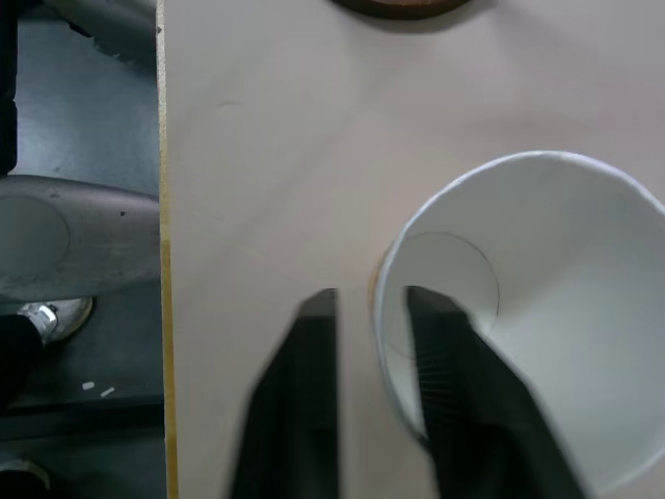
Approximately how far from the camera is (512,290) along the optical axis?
0.15 meters

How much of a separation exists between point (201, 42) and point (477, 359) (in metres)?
0.17

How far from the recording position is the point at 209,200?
17.1cm

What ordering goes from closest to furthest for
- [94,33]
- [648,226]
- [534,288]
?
[648,226] < [534,288] < [94,33]

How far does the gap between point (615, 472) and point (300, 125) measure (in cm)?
15.2

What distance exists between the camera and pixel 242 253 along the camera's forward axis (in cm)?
17.1

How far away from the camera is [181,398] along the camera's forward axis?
0.557 feet

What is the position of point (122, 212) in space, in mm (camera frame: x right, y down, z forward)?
(-173, -32, 345)

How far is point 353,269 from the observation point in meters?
0.17

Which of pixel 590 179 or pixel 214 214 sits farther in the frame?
pixel 214 214

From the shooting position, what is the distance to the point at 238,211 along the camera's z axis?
171 mm

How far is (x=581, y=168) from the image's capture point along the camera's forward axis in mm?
99

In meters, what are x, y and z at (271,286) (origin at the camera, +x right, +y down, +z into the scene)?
(-0.023, 0.015, 0.172)

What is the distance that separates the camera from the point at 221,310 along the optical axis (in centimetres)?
17.1

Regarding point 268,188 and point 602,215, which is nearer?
point 602,215

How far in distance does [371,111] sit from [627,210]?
106 mm

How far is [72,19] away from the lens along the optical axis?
338 mm

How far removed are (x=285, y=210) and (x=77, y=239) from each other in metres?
0.23

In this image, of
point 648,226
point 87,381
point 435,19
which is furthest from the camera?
point 87,381

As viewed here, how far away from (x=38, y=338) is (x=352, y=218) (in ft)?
2.58

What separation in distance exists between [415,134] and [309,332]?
122mm

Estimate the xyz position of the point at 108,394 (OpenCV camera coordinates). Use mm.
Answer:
(-469, 311, 876)

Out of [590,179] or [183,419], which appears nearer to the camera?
[590,179]
